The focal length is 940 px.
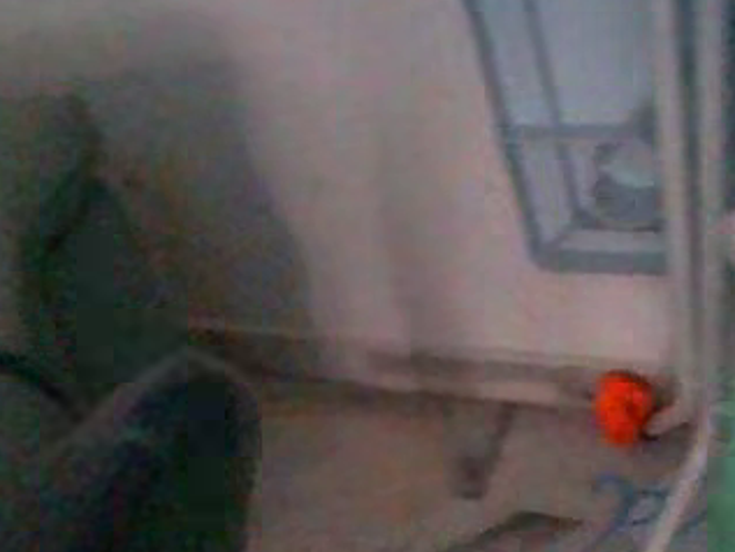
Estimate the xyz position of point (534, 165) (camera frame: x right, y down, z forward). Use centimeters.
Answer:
(17.2, -11.1, 95.0)

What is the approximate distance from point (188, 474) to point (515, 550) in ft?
3.313

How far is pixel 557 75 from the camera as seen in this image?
87.4 centimetres

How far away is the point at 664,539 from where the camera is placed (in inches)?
35.08

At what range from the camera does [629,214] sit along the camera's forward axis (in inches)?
36.38

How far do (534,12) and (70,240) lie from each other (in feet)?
1.529

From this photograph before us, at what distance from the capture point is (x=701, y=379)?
0.863 m

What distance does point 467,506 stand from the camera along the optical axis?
3.648 feet

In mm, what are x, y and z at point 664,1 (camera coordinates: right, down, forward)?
(229, -211, 712)

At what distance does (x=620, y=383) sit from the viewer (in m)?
1.107

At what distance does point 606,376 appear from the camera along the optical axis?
1.136 metres

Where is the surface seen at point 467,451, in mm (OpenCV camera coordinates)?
(130, 226, 1189)

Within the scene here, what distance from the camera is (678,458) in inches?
42.17

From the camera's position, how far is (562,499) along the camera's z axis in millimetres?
1072

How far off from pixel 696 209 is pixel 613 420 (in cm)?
39.3
